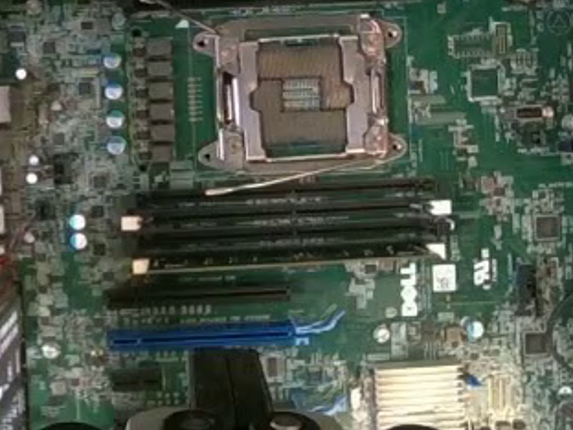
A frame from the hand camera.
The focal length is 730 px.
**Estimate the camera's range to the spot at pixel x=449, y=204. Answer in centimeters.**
about 35.8 centimeters

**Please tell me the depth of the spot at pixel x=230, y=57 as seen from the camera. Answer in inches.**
about 13.6 inches

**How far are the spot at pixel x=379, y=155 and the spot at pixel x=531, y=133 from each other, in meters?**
about 0.078 meters

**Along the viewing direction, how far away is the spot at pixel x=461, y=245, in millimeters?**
about 380 millimeters

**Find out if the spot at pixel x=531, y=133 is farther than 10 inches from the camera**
yep

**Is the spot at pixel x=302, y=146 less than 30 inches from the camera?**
yep

